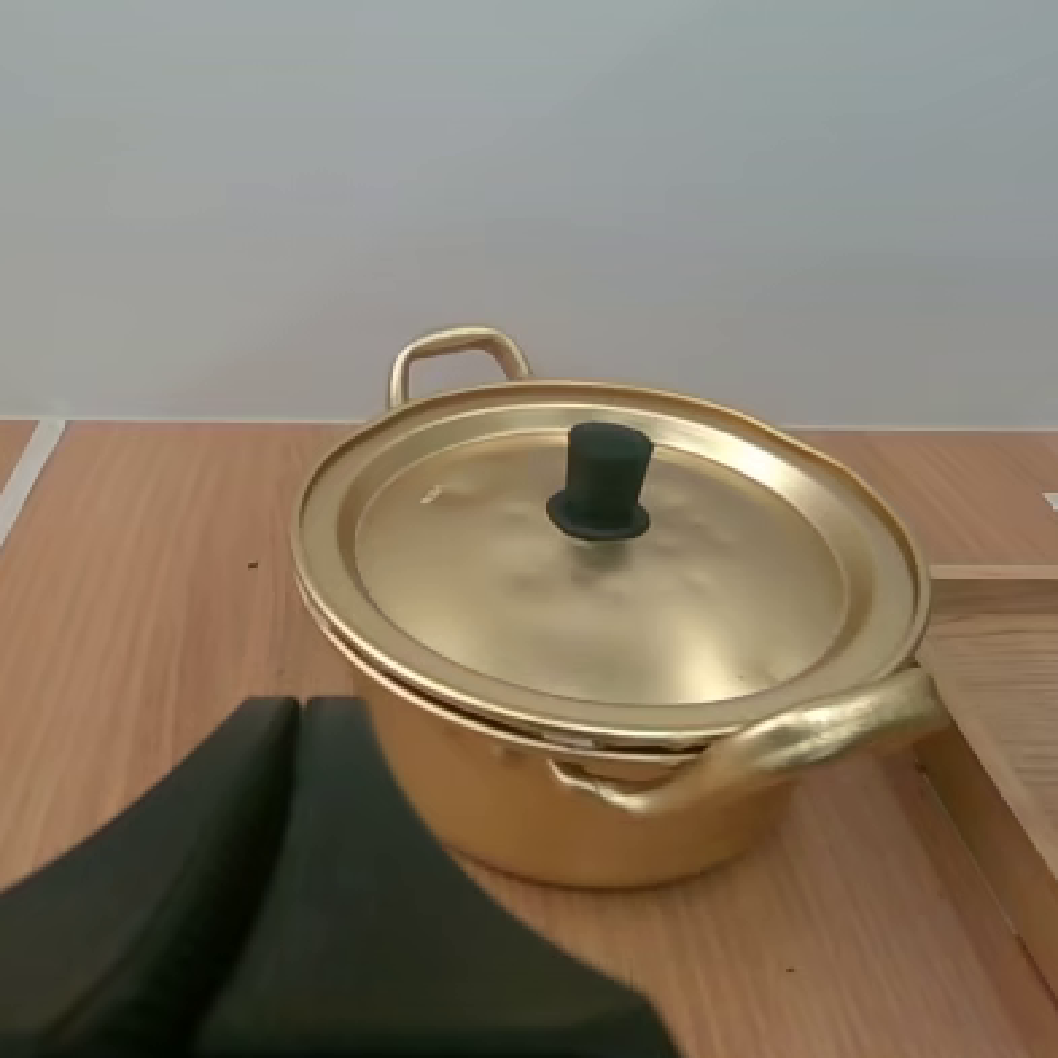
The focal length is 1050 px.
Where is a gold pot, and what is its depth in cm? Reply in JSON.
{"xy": [617, 607], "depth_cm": 25.7}
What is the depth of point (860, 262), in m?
0.460
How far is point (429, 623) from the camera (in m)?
0.256
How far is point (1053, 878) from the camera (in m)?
0.250
